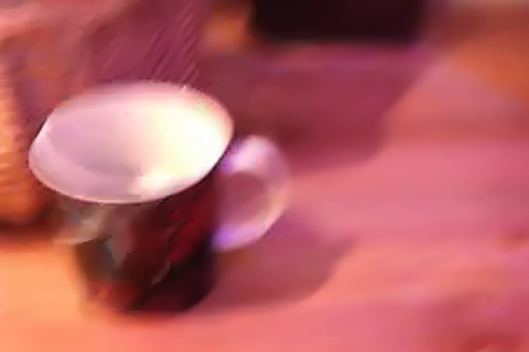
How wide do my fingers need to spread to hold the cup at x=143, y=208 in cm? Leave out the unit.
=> 9.8
